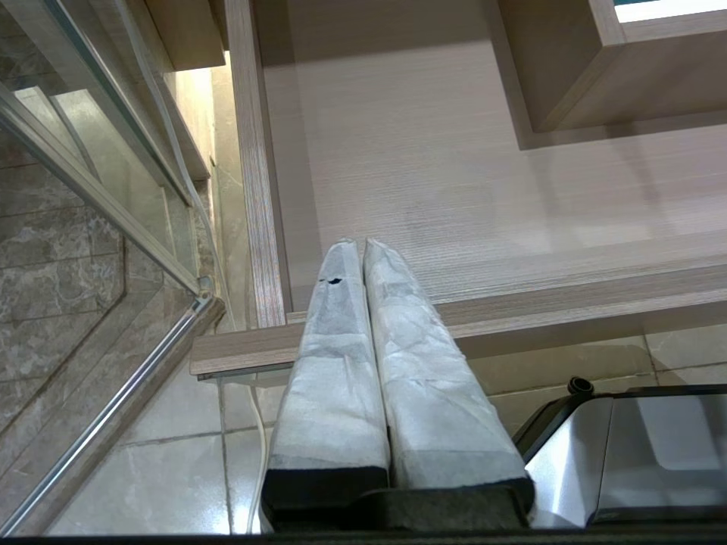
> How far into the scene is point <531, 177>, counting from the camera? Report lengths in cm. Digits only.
47.2
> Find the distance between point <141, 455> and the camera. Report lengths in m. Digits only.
0.594
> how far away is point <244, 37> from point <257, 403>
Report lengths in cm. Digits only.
45.0
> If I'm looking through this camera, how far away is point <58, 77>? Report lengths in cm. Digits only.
31.8
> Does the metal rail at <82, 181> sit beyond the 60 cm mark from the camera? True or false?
False
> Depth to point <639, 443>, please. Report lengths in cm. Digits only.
42.9
